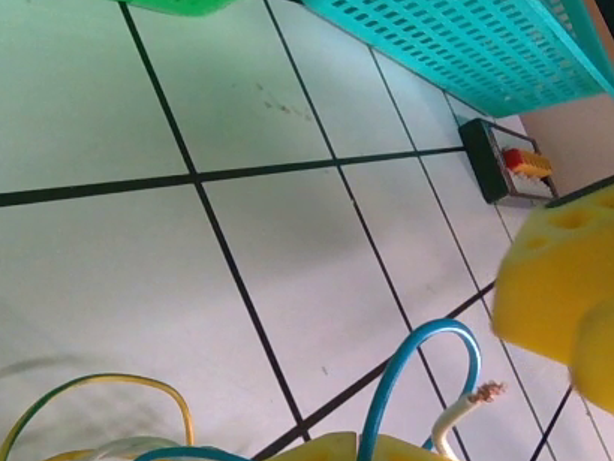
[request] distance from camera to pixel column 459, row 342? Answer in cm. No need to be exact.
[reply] 33 centimeters.
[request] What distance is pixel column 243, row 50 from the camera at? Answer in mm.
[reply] 281 millimeters.
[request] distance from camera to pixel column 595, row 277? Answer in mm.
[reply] 121 millimeters.
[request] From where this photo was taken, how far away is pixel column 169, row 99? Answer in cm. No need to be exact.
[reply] 23 centimeters.
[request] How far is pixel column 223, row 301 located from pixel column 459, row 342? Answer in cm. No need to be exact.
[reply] 17 centimeters.
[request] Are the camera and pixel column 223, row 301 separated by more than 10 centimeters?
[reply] Yes.
